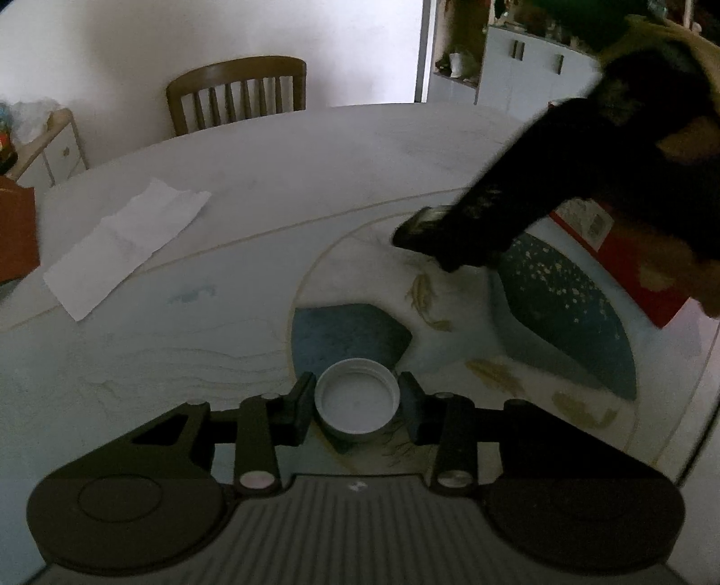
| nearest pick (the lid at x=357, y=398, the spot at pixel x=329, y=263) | lid at x=357, y=398 |
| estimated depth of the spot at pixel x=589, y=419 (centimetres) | 15.6 |
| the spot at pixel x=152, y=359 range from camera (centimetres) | 17.5 |
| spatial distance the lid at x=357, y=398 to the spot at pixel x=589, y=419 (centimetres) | 14.1 |
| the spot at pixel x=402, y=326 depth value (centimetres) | 20.1 |
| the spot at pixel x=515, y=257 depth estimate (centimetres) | 24.9 |
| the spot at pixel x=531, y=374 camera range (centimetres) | 17.8 |
